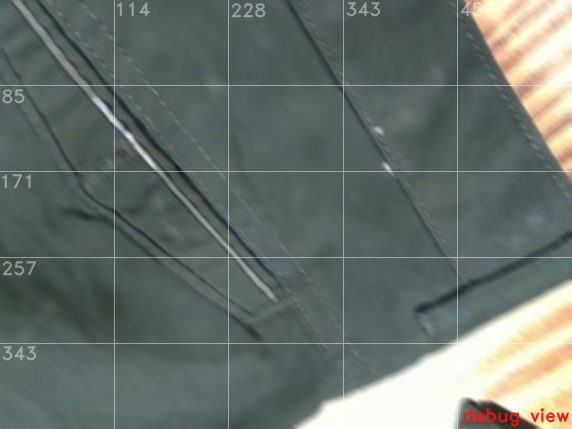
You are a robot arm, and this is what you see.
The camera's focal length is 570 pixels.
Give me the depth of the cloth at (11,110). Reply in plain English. It's about 7 in away.
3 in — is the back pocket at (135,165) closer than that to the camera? no
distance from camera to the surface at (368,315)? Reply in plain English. Depth: 8 in.
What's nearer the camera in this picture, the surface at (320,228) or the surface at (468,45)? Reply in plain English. The closer one is the surface at (468,45).
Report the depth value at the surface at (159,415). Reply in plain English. 8 in, roughly.
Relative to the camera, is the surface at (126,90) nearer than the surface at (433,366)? yes
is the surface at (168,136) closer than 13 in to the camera yes
